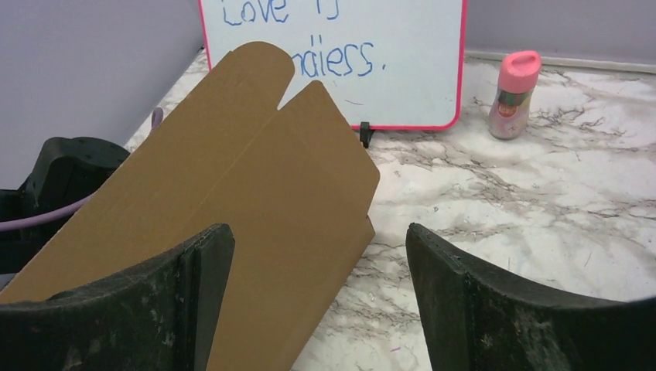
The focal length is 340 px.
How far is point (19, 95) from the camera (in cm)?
58.3
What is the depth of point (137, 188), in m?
0.19
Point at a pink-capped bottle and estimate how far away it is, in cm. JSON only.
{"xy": [522, 62], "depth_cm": 38.1}
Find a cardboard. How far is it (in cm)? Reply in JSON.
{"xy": [242, 164], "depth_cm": 23.4}
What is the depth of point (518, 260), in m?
0.40
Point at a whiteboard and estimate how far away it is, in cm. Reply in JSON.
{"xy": [379, 46], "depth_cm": 47.6}
